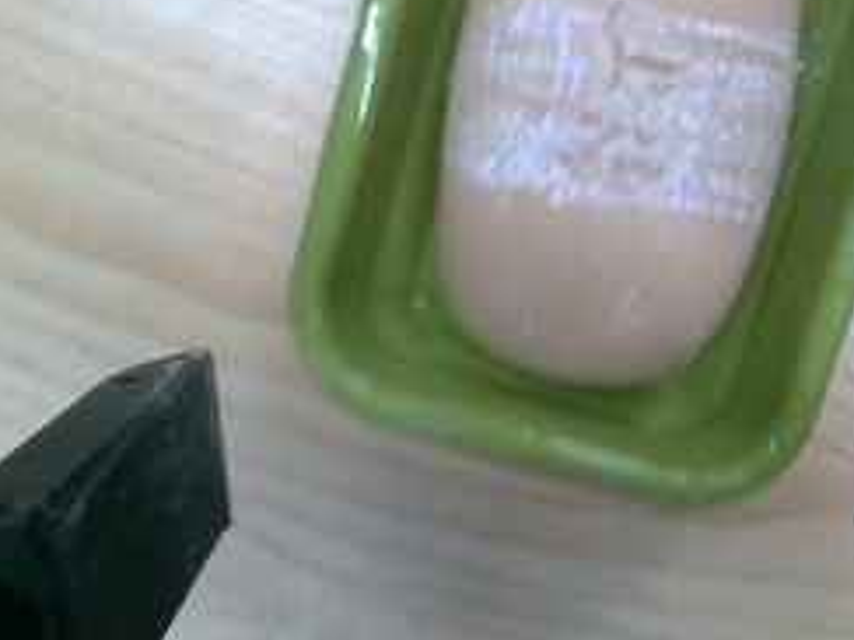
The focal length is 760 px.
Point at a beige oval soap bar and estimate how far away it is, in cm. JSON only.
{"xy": [624, 71], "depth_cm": 11.4}
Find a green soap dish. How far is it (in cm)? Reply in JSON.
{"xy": [680, 442], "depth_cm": 14.0}
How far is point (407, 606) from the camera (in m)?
0.17
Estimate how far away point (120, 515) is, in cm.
7.2
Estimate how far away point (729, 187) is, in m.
0.12
